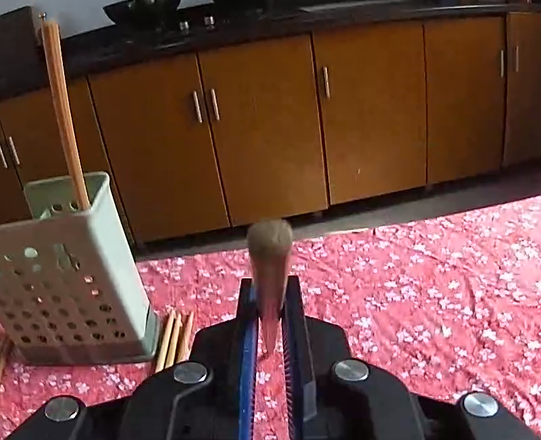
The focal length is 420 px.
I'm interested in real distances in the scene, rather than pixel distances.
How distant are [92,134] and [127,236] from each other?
421mm

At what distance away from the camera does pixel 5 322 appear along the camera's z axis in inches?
11.42

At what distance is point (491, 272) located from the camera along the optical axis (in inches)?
13.76

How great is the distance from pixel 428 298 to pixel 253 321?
276 millimetres

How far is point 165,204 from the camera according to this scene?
1.509 m

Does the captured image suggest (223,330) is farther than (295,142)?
No

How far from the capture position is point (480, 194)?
5.301 feet

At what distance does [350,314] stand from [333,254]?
3.37 inches

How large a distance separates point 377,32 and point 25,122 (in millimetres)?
1276

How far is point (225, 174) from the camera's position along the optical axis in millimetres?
1482

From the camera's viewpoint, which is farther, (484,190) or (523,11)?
(484,190)

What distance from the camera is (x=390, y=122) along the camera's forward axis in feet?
4.801

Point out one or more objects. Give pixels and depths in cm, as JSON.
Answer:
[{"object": "pale green perforated holder", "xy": [62, 282], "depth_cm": 26.9}]

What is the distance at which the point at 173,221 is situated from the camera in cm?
155.1

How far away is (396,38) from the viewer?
130.5cm

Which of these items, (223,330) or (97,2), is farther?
(97,2)

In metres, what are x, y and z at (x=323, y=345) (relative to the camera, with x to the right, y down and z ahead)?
(0.012, 0.029, 0.093)

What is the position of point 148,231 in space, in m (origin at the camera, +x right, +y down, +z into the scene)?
(-0.469, 0.048, 1.558)
